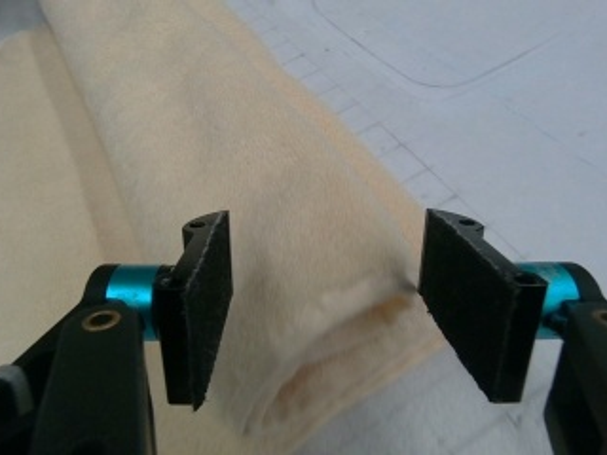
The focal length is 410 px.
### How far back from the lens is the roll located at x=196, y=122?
0.181 metres or so.

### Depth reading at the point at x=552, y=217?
0.179 metres, roughly.

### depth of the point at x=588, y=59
It's roughly 0.229 metres from the lens.

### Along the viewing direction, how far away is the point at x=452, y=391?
0.144 metres, roughly.

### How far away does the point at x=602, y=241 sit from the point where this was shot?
It's roughly 0.171 metres from the lens.

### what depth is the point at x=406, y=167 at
Looks like 0.201 metres.

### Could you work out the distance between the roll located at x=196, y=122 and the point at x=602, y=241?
Close to 0.177 metres.

